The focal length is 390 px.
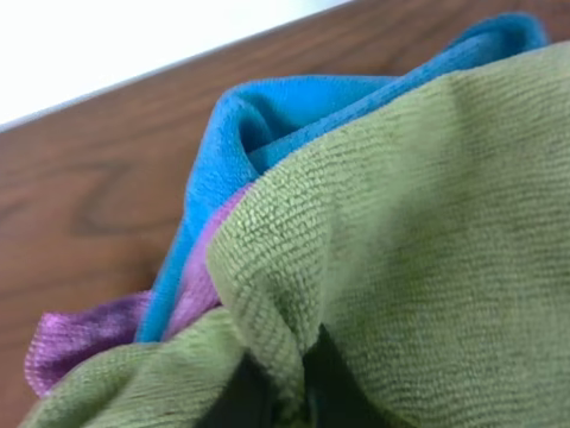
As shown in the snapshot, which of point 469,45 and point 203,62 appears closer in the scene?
point 469,45

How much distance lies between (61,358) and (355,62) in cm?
22.7

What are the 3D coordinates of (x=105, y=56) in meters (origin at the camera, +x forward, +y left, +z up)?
(0.262, 0.123, 0.108)

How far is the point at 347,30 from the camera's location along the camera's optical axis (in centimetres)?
25.3

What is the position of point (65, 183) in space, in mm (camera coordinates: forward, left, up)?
(255, 146, 20)

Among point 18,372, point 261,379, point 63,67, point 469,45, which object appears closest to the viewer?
point 261,379

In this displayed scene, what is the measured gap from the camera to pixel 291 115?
16.6cm

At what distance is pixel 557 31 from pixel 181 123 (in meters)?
0.24

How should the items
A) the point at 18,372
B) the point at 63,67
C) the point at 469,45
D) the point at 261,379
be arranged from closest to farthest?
the point at 261,379 < the point at 469,45 < the point at 18,372 < the point at 63,67

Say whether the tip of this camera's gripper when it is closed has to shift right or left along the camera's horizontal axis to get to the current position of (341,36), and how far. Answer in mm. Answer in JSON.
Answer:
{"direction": "right", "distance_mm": 37}

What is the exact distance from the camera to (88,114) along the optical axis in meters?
0.27

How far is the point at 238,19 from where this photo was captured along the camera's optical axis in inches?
10.26

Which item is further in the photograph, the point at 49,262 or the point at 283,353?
the point at 49,262

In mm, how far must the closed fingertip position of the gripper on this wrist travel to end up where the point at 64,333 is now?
122

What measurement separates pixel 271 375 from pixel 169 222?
0.18 metres

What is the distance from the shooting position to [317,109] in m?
0.17

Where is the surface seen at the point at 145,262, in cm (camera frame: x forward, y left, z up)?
(22.6, 8.2, -2.8)

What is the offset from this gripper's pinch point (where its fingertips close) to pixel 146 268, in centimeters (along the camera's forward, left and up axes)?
(13.0, 8.1, 0.3)

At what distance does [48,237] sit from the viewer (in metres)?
0.24

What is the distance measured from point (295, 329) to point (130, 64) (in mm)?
253

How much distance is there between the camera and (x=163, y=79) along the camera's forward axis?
269 mm

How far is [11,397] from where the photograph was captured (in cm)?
21.5

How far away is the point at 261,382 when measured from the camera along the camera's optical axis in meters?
0.07

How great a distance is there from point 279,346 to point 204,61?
240 millimetres

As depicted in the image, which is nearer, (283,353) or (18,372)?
(283,353)

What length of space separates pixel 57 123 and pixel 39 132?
0.01m

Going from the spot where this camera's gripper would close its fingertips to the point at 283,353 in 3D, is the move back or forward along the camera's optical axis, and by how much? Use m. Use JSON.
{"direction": "back", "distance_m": 0.021}
